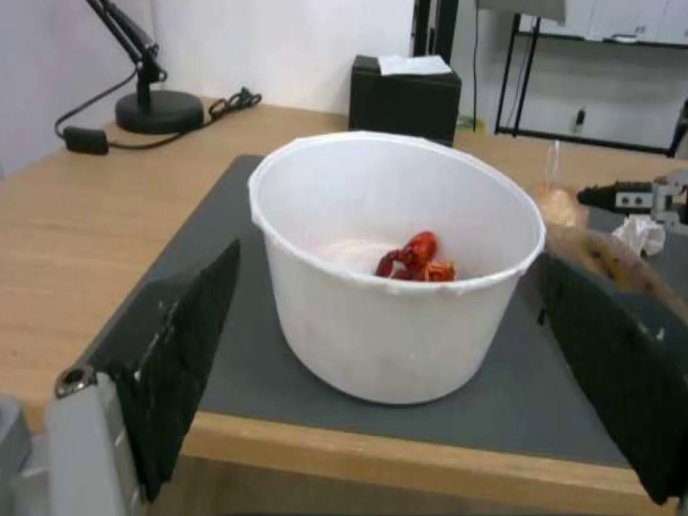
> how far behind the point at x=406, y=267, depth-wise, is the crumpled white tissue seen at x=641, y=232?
8.8 centimeters
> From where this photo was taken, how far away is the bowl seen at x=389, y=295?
23.4 centimeters
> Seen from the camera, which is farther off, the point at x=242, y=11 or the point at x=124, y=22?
The point at x=242, y=11
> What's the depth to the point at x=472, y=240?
36.7 centimeters
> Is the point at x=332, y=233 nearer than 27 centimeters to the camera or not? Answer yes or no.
No
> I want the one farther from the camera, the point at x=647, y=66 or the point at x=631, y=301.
The point at x=647, y=66
